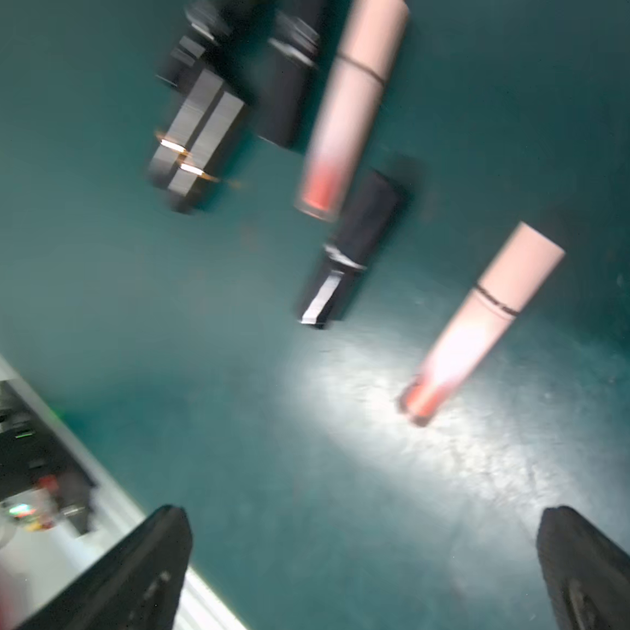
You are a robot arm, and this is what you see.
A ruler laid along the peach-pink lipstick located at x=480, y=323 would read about 9.6 cm.
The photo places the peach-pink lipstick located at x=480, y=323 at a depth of 15.2 cm.
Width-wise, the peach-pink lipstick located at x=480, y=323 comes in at 2.0 cm.
